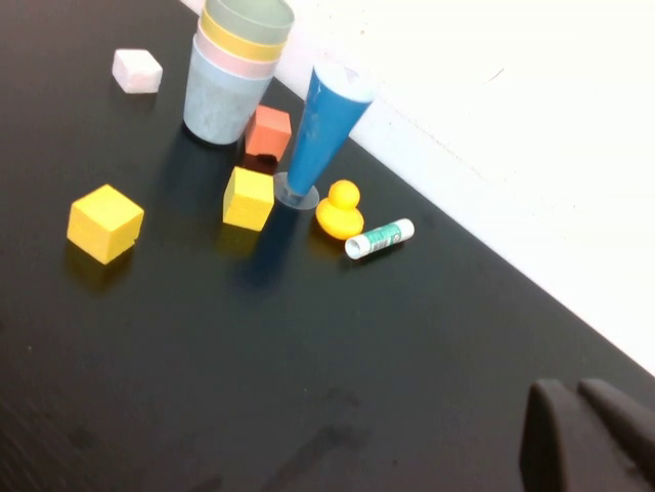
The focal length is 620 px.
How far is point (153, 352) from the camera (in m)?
0.43
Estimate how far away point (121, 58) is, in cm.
60.9
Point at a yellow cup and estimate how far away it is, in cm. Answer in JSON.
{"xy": [239, 46], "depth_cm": 52.6}
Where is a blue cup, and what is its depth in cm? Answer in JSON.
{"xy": [340, 96], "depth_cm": 51.8}
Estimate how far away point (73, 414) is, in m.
0.38
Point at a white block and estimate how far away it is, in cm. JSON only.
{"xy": [137, 72], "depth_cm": 60.6}
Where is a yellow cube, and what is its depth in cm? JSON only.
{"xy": [105, 219], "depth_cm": 44.3}
